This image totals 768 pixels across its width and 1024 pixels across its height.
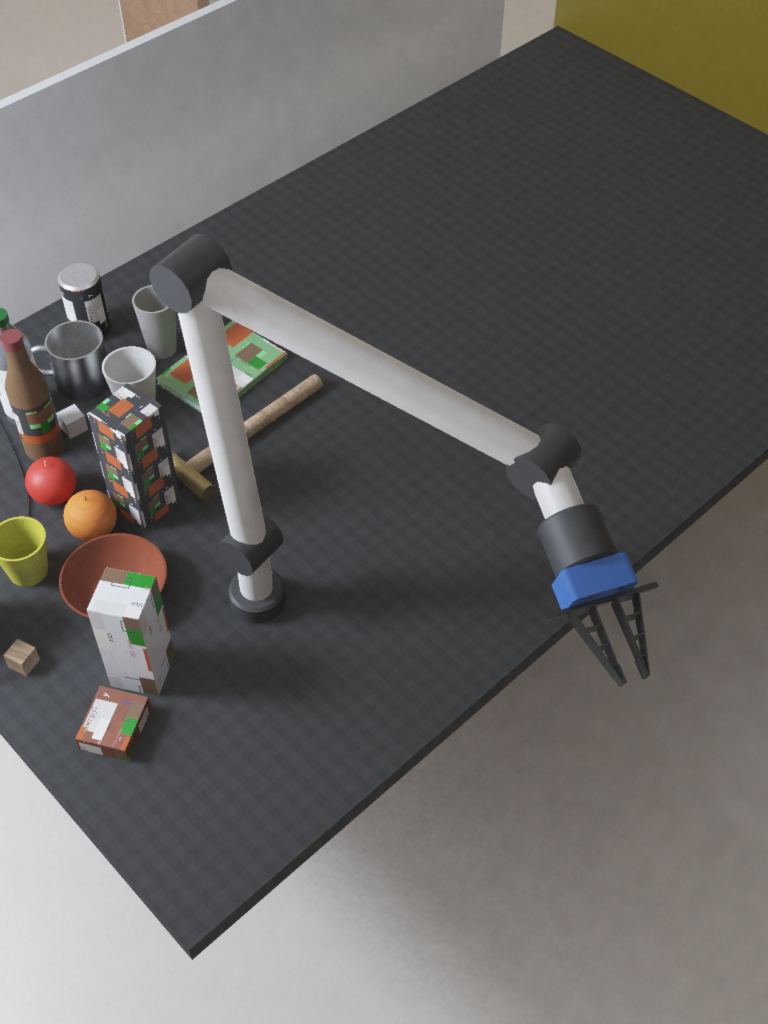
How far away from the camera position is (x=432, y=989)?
2020 millimetres

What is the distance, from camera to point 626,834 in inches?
86.19

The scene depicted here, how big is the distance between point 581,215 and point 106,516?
41.97 inches

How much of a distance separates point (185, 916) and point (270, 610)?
0.423m

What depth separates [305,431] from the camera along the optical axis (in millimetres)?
1947

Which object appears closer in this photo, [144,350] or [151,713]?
[151,713]

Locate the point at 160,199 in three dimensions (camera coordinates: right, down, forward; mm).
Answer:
(-431, -603, 2409)

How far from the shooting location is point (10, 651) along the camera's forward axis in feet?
5.433

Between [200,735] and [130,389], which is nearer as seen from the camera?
[200,735]

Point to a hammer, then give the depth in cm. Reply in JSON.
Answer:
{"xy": [253, 426], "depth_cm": 192.3}

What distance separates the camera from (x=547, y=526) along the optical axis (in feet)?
4.383

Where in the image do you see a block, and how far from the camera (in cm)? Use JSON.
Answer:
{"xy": [72, 421], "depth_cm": 191.4}

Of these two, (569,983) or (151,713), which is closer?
(151,713)

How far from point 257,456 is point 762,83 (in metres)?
1.271

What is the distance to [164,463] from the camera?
1773mm

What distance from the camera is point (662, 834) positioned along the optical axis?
7.184ft

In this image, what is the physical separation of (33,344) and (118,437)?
1.594 feet

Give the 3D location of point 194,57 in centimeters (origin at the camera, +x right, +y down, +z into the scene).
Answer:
(-34.4, -82.4, 226.4)

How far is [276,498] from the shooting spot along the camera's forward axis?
186.2 centimetres
